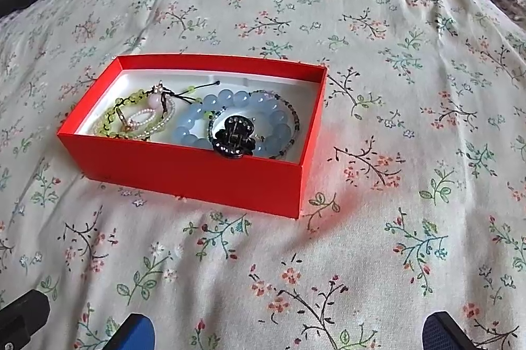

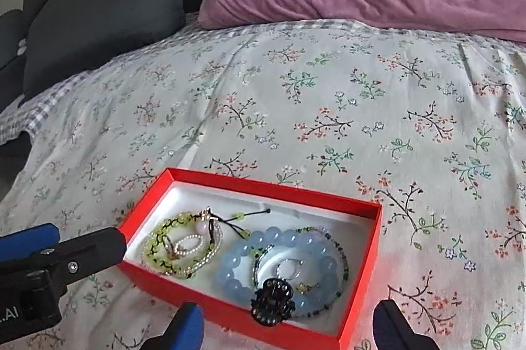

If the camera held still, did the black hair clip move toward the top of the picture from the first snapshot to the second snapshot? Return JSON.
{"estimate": "no"}
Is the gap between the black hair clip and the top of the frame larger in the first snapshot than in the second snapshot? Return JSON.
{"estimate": "no"}
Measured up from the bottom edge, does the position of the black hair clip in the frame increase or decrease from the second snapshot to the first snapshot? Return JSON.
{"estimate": "increase"}
